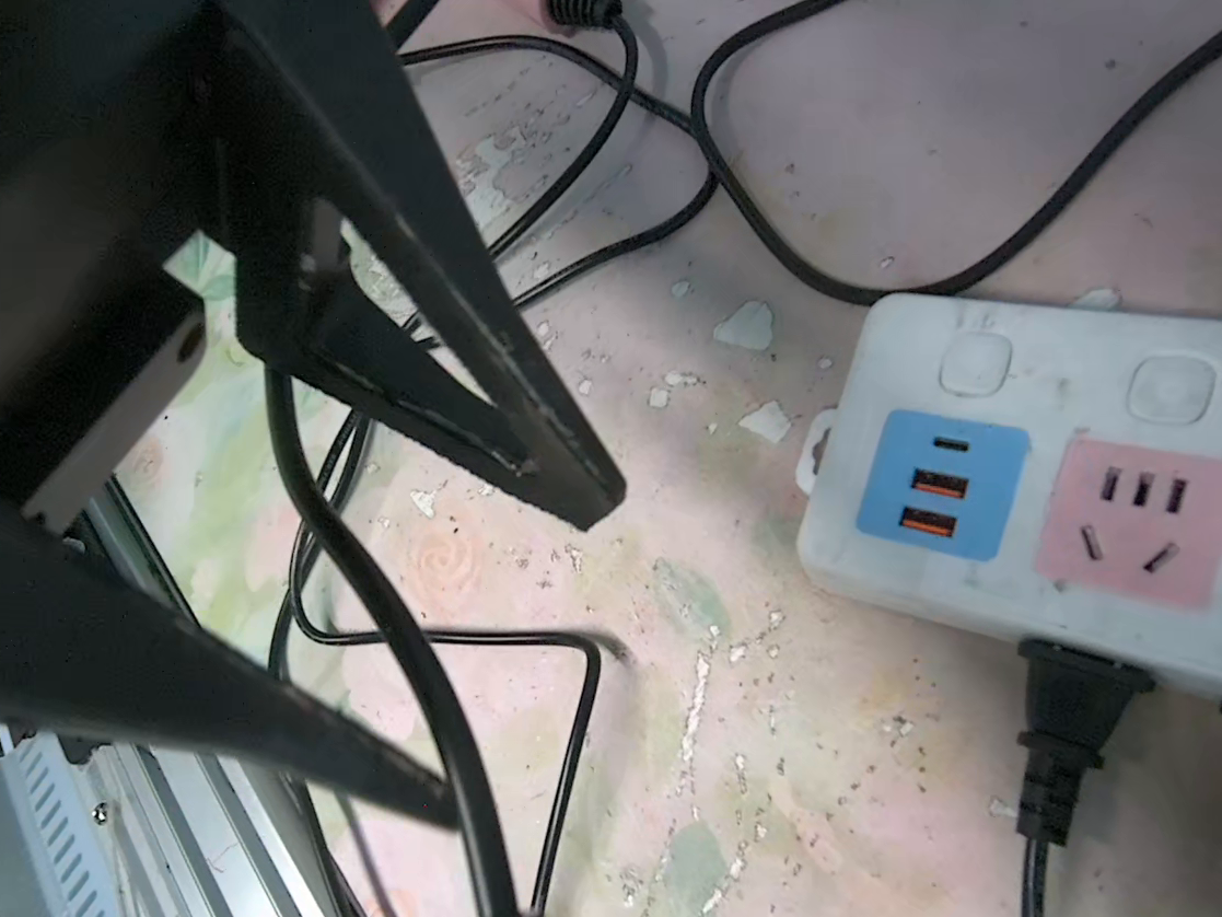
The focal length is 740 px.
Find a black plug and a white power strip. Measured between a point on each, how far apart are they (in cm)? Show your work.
Black plug: pixel (1084, 688), depth ≈ 17.8 cm
White power strip: pixel (1069, 469), depth ≈ 18.2 cm
Difference across the image ≈ 5.0 cm
Depth difference = 18.2 - 17.8 = 0.4 cm
Distance = √(difference across the image² + depth difference²) = √(5.0² + 0.4²) = 5.0 cm
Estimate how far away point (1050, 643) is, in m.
0.182
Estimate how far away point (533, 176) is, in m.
0.322
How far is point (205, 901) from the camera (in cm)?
32.0
